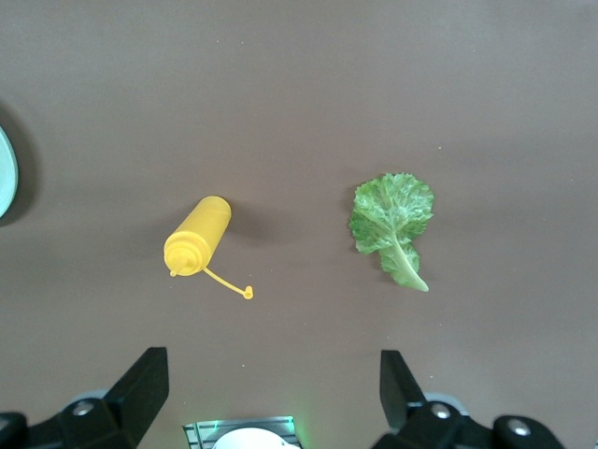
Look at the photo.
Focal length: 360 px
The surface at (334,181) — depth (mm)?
485 millimetres
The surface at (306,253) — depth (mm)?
523 millimetres
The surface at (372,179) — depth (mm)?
485 millimetres
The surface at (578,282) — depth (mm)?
551 millimetres
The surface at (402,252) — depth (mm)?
494 millimetres
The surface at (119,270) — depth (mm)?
528 millimetres
